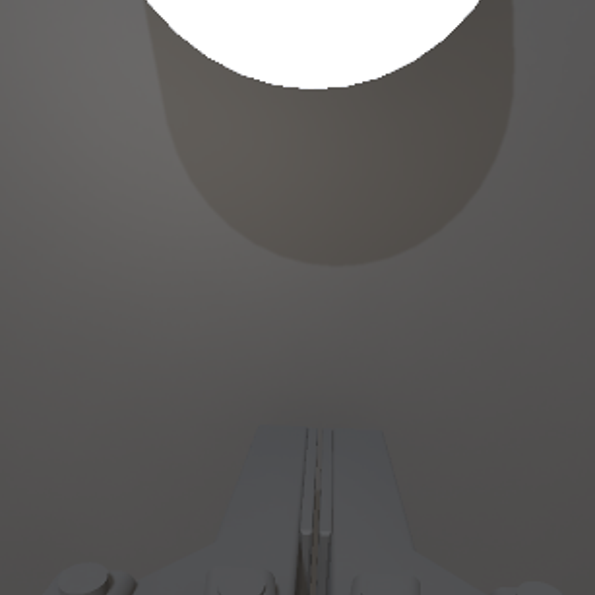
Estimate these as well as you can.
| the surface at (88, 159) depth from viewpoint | 0.101 m. |
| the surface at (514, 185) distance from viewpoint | 0.099 m. |
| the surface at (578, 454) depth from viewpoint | 0.110 m. |
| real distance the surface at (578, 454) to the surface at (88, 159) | 0.090 m. |
